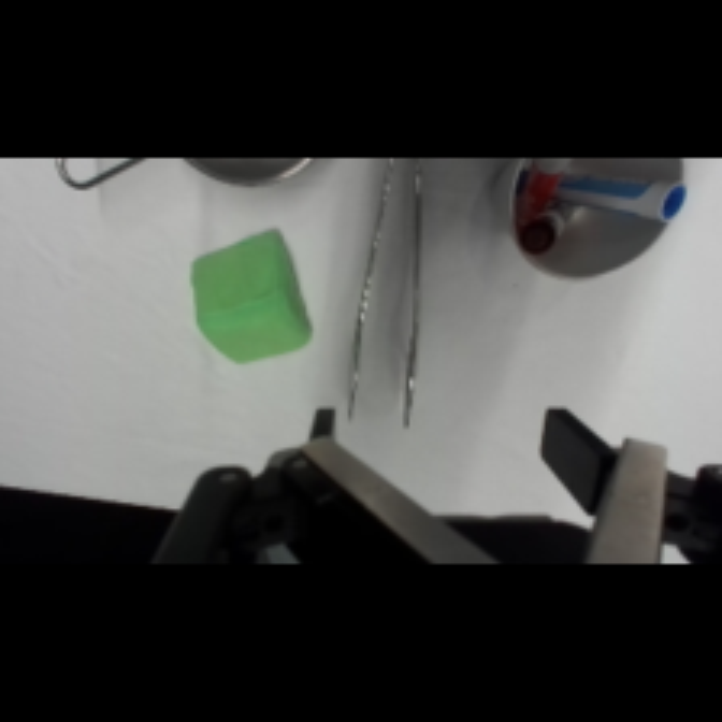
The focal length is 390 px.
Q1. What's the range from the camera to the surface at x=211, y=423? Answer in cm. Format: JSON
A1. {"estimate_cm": 40.8}

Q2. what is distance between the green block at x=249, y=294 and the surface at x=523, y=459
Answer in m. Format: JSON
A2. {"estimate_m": 0.312}

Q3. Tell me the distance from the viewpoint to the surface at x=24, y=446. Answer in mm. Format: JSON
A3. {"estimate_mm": 431}

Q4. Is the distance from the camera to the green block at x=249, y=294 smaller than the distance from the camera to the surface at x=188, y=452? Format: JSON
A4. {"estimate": true}

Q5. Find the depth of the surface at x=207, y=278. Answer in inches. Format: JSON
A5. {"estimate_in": 12.9}

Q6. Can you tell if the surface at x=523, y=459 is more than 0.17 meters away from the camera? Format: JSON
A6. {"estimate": true}

